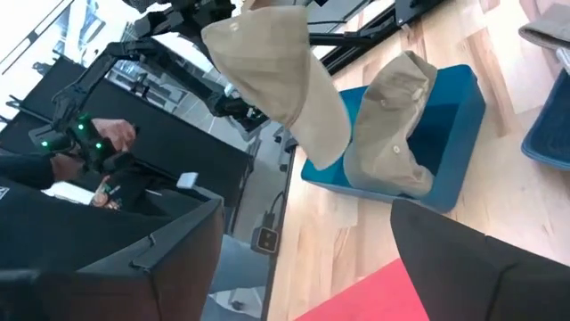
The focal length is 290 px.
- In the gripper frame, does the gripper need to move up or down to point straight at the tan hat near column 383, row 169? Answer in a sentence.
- It's down in the gripper's frame.
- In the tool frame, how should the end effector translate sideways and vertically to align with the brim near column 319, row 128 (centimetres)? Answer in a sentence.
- It's 3.1 cm right and 2.5 cm down.
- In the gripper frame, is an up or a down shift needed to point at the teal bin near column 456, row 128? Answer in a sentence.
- Move down.
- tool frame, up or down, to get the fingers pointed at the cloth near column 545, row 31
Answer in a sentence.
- You'd move up.
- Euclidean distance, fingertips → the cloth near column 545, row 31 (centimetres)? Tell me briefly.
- Around 32.3 cm to the cloth near column 545, row 31.
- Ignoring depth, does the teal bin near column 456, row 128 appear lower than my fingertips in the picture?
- No.
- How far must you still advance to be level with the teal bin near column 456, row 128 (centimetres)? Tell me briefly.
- Roughly 23.5 cm.
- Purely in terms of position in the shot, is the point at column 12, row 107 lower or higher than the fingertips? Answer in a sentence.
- In the shot, the point at column 12, row 107 appears higher than the fingertips.
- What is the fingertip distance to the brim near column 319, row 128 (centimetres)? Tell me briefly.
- About 23.3 cm from the brim near column 319, row 128.
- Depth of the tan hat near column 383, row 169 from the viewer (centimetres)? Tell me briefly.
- Maybe 32.5 cm.
